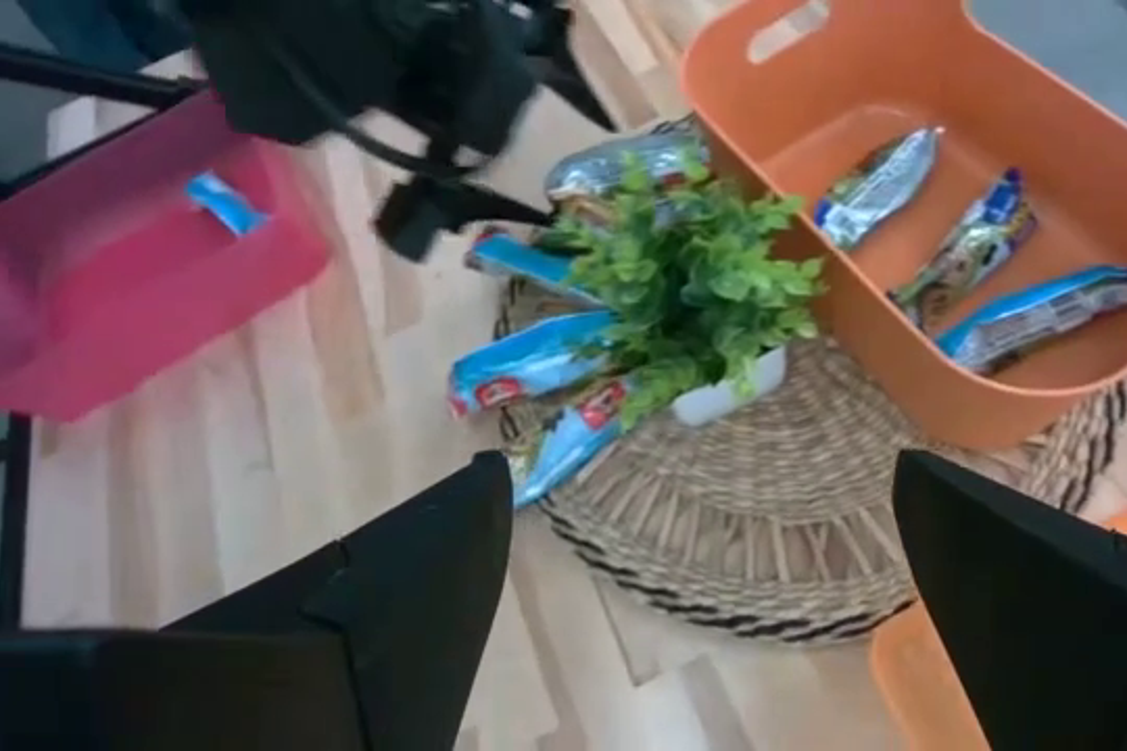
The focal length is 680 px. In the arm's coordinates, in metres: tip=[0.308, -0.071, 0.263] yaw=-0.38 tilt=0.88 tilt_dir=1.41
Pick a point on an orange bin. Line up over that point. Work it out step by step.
Orange bin: pixel (898, 69)
Spot straight below the gripper: (809, 656)
Gap right in the picture: about 0.095 m
Gap up in the picture: about 0.347 m
Picture right, in the arm's axes = (cos(yaw), sin(yaw)) = (cos(-0.38), sin(-0.38)) = (0.929, -0.371)
Picture up, in the arm's axes = (-sin(yaw), cos(yaw)) = (0.371, 0.929)
Move = gap right * picture right + gap up * picture up = 0.095 * (0.929, -0.371) + 0.347 * (0.371, 0.929) = (0.217, 0.287) m
New position = tip + move = (0.308, -0.071) + (0.217, 0.287) = (0.525, 0.216) m
Length of the move = sqrt(0.217^2 + 0.287^2) = 0.360 m
Already lined up (within 0.02 m)? 0.360 >= 0.02, so no
